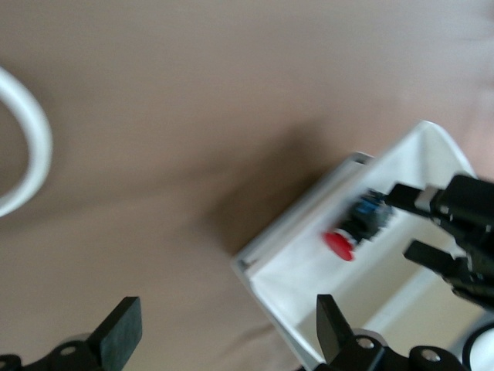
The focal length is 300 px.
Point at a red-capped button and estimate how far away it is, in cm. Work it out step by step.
Pixel: (338, 243)
Opposite edges: (327, 233), (353, 258)
Size in the image = √((353 − 327)² + (258 − 233)²) = 36 px
True size ≈ 3.6 cm
Distance from the camera = focal length × true size ÷ size in the image = 300 × 3.6 ÷ 36 = 30.0 cm
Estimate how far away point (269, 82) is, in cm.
37.7
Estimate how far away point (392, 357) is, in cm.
10.3
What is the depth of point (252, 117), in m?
0.39
